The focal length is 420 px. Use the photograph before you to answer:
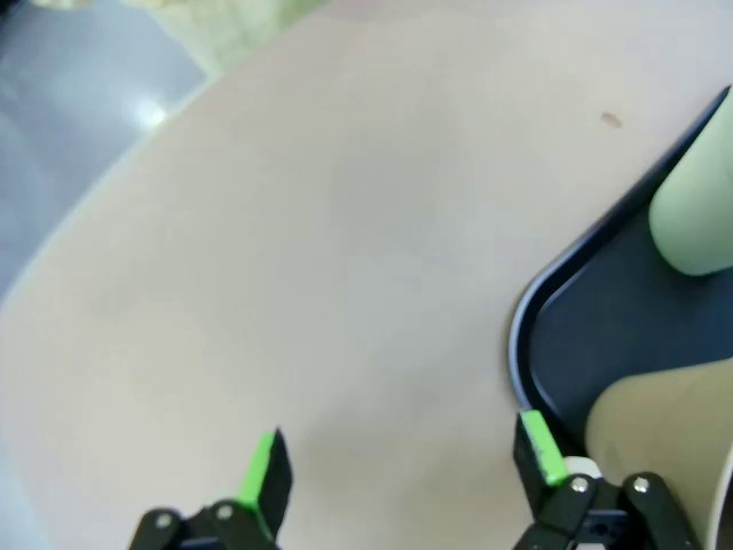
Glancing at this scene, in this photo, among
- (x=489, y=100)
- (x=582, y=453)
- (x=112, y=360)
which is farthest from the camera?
(x=112, y=360)

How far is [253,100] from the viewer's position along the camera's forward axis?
29.4 centimetres

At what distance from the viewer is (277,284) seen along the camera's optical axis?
0.861 ft

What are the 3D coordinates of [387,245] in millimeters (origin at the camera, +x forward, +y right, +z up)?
(252, 13, 21)

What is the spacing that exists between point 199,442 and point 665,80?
16.93 inches

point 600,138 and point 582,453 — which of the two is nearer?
point 582,453

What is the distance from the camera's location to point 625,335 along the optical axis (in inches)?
8.36

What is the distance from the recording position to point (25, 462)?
29.1 centimetres

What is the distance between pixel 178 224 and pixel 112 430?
0.561 feet

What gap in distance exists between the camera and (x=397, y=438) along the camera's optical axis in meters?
0.232

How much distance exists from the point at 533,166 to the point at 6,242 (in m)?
0.653

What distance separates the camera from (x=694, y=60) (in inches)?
8.95

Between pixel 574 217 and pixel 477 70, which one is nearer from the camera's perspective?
pixel 574 217

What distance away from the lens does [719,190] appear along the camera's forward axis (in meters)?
0.137

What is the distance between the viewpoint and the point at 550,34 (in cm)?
25.4

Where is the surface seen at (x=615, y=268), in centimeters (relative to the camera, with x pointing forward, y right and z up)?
(22.0, 15.0, 0.7)

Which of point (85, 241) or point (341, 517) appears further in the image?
point (85, 241)

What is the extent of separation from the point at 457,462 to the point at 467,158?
18.4 cm

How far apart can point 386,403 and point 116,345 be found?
21.3 cm

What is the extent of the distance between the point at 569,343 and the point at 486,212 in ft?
0.302

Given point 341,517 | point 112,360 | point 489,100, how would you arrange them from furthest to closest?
1. point 112,360
2. point 489,100
3. point 341,517

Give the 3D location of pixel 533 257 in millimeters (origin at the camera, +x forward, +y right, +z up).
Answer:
(233, 99, 14)

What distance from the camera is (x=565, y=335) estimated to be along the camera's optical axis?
0.725 ft
